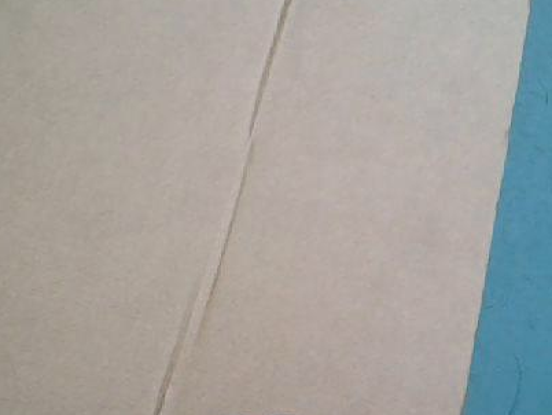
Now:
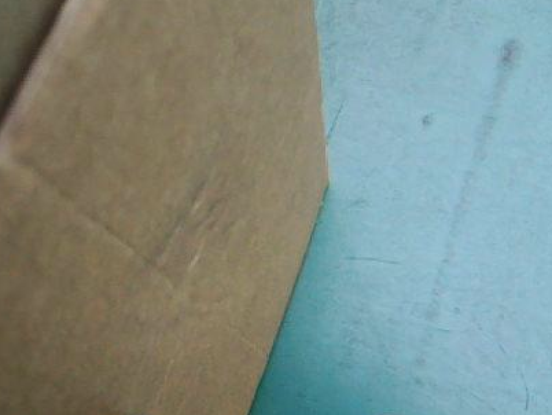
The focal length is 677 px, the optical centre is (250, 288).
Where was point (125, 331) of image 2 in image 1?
out of view
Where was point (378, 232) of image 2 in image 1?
out of view
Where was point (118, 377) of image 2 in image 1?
out of view
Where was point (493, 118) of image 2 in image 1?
out of view
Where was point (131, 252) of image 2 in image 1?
out of view
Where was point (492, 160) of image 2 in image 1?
out of view
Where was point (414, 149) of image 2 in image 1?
out of view
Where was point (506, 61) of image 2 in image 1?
out of view
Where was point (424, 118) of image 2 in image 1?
out of view
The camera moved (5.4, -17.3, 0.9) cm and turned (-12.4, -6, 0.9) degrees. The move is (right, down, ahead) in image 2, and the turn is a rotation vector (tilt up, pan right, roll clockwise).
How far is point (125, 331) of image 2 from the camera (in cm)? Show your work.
Match in image 1: out of view, so can't triangulate
Estimated depth ≈ 11.0 cm
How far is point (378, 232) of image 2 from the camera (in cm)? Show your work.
Match in image 1: out of view, so can't triangulate
Estimated depth ≈ 24.4 cm
